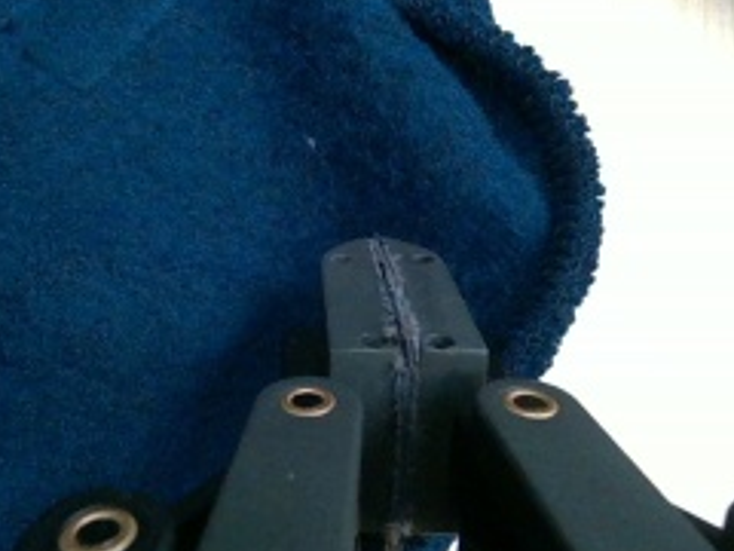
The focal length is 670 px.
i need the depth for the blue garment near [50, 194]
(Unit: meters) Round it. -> 0.09 meters.
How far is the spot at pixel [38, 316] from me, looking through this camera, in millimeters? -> 86 millimeters.
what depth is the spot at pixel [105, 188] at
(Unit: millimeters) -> 93 millimeters.
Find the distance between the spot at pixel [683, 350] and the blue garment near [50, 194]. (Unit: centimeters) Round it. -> 13 centimeters.
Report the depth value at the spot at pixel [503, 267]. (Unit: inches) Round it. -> 5 inches.
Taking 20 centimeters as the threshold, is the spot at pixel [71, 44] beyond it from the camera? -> No.
